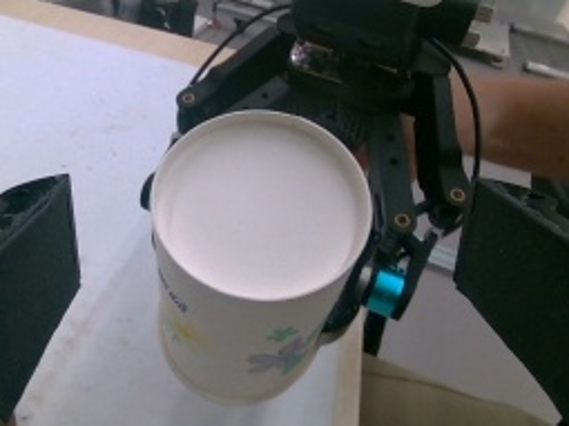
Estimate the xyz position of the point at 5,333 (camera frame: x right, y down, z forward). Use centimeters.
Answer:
(-4.3, 1.9, 7.1)

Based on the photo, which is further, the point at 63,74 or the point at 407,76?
the point at 63,74

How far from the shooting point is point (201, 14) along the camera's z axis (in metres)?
2.290

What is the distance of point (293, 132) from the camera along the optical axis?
0.374 ft

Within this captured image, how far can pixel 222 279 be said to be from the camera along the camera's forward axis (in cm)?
9.3

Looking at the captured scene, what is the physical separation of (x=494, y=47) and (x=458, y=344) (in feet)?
6.905

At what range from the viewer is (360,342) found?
0.301 meters

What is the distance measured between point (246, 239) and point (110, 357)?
0.188 meters

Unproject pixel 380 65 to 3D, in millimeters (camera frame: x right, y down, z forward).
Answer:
(36, -56, 188)

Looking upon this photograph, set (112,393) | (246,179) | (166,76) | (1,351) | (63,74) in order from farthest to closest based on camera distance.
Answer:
(166,76) → (63,74) → (112,393) → (246,179) → (1,351)

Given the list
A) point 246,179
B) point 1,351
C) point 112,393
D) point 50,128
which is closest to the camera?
point 1,351

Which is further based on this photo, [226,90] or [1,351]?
[226,90]

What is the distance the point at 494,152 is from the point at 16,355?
11.39 inches

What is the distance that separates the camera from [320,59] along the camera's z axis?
0.628 ft

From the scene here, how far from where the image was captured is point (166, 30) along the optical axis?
6.199ft

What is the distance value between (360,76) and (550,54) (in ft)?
11.059

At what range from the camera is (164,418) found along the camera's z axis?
0.234 m

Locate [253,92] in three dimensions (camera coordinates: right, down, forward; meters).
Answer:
(-0.014, -0.051, 0.204)

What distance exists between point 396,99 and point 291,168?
0.314ft

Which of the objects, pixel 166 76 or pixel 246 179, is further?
pixel 166 76

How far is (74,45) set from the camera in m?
0.500

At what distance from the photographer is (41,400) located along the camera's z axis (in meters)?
0.224

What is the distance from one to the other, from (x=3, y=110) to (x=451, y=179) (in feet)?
1.209
